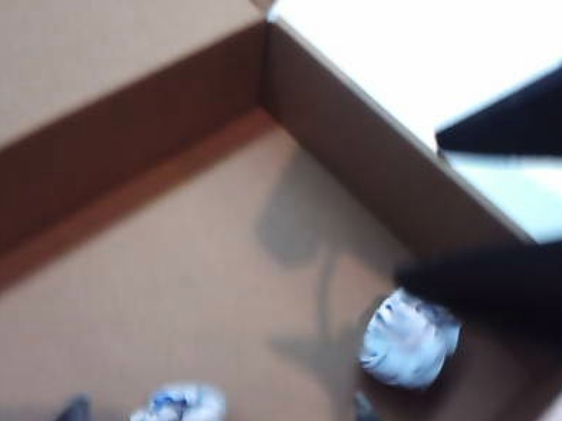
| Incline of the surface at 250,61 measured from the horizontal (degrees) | 87 deg |
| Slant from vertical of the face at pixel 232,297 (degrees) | 90 deg |
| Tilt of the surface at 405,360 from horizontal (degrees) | 35 deg |
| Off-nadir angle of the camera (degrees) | 30 deg |
